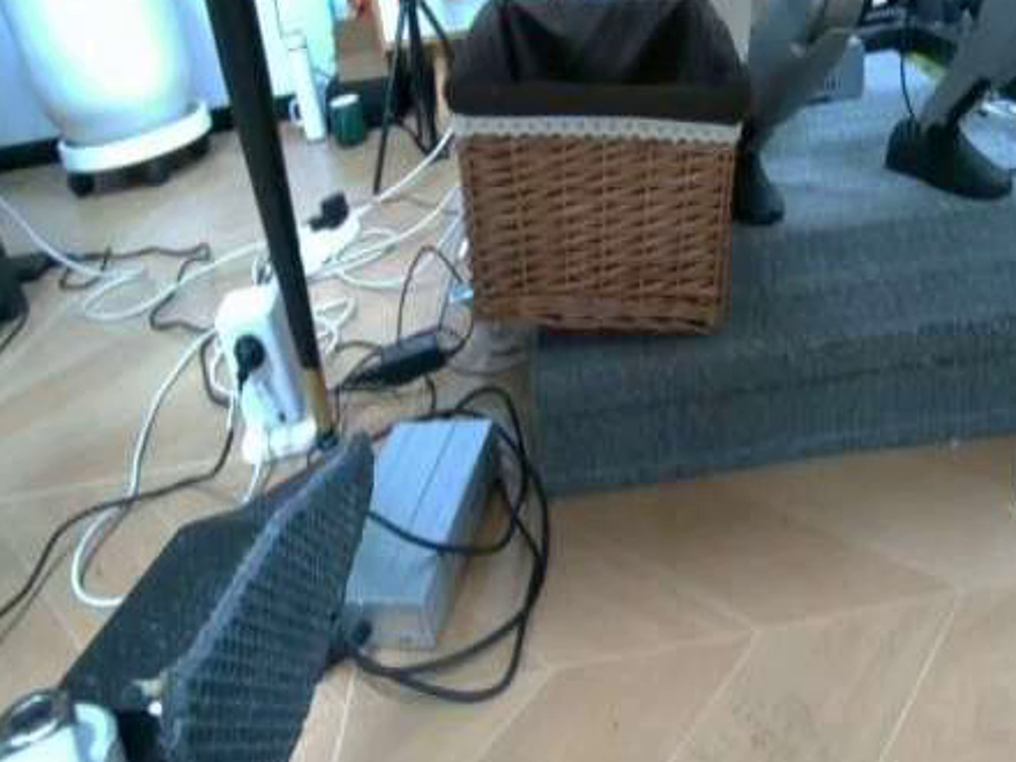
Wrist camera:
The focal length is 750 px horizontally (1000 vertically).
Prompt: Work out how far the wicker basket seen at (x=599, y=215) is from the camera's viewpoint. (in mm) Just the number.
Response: 824

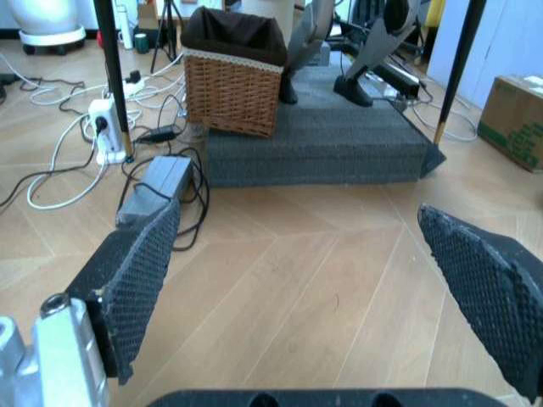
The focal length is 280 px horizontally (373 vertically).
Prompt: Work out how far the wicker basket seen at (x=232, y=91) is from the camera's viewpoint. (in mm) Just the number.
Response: 872

